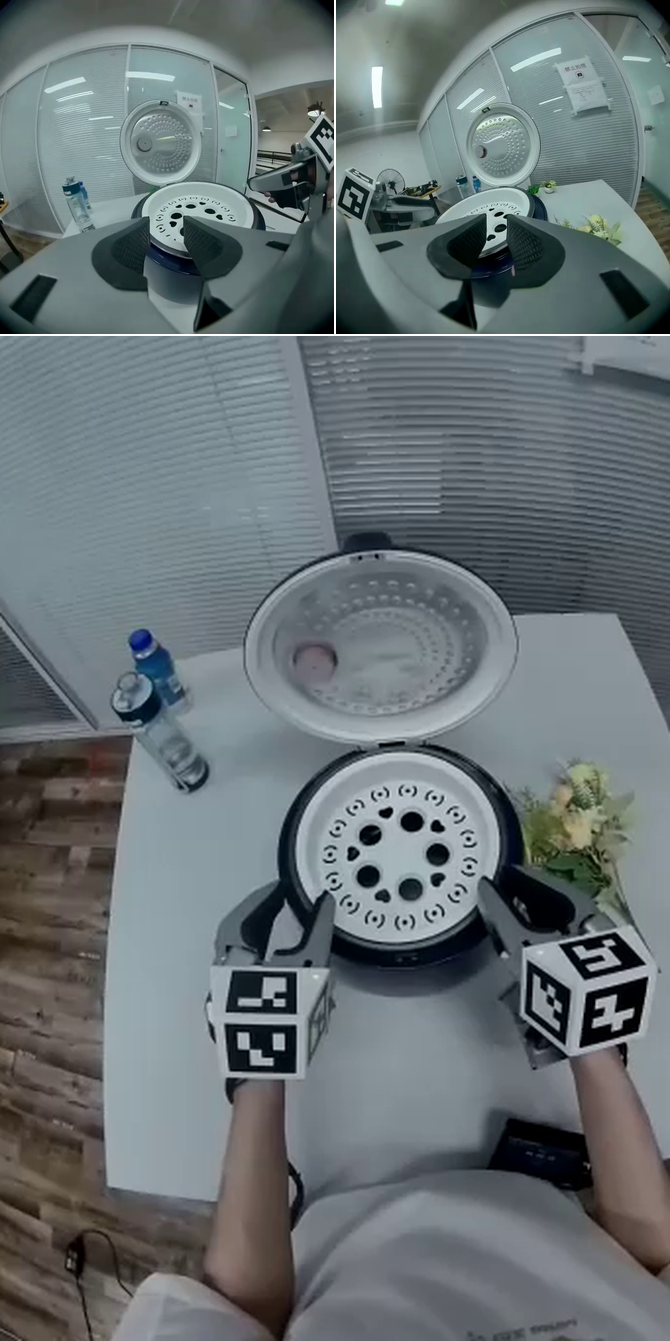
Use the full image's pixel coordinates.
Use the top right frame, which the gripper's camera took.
### Give the depth of pixel column 433, row 239 relative to the camera. Answer in cm. Leave out the unit.
4.7

### In terms of distance from the camera, by what margin does pixel column 424, row 115 exceed pixel column 535, row 209 in cm? Leave out the unit.
176.8

### From the camera's point of view, is pixel column 409, row 125 more than 400cm away? Write 1 for yes and 0 for no.
0

### depth from camera for pixel column 430, row 122
Answer in cm. Leave out the unit.
189.6

### Pixel column 465, row 234 — depth in cm? Leave out the unit.
6.8

### Is pixel column 476, row 248 more distant from the camera than 20cm? Write 1 for yes and 0 for no.
0

